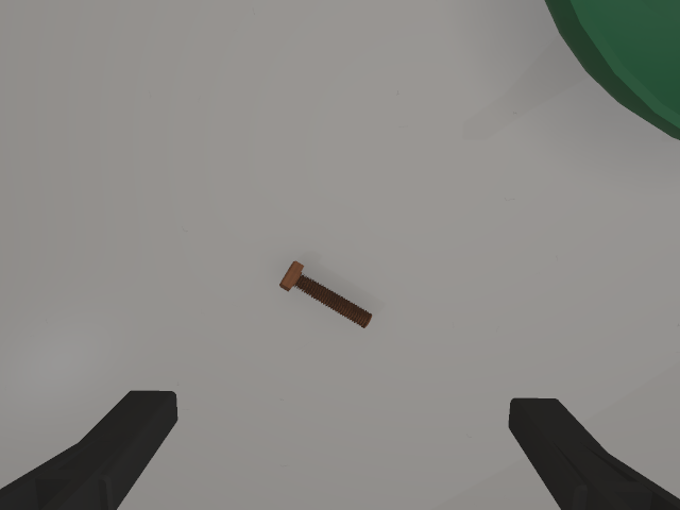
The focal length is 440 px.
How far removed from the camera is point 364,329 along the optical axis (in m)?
0.211

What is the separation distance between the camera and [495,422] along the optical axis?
8.68 inches

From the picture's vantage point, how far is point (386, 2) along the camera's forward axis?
0.598 feet

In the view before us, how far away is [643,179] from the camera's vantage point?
0.196 metres

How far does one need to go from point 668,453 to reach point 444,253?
15.8cm

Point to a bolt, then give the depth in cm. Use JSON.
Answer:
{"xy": [324, 295], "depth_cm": 19.8}

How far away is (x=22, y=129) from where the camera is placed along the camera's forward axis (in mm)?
194

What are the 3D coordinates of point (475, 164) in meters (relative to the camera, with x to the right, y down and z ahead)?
(0.060, -0.040, 0.195)

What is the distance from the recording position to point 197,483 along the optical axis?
0.229 metres

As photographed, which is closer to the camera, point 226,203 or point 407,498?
point 226,203

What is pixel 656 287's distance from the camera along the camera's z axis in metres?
0.206

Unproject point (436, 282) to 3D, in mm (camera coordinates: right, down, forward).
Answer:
(45, 13, 206)

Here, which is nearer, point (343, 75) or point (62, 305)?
point (343, 75)

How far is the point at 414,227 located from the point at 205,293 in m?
0.103

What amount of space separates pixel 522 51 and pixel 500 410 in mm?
168

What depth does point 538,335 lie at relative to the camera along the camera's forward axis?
8.31 inches

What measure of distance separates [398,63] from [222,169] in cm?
9.0

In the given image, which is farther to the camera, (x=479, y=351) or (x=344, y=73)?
(x=479, y=351)
